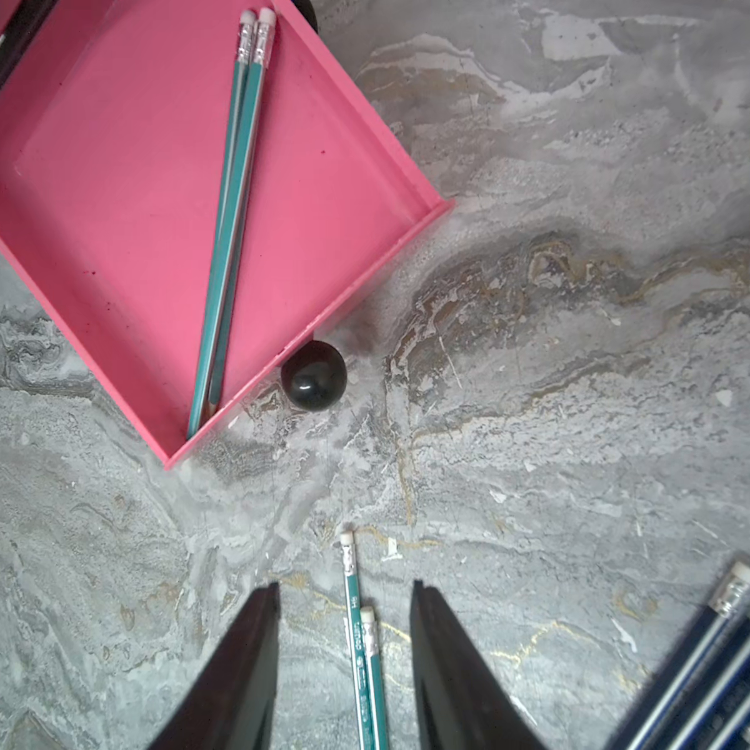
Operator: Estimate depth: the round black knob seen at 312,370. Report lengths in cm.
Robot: 18 cm
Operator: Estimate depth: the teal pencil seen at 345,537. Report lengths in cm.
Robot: 22 cm
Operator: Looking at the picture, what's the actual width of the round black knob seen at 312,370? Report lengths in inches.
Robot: 1 in
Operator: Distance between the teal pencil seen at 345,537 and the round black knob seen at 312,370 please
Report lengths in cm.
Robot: 9 cm
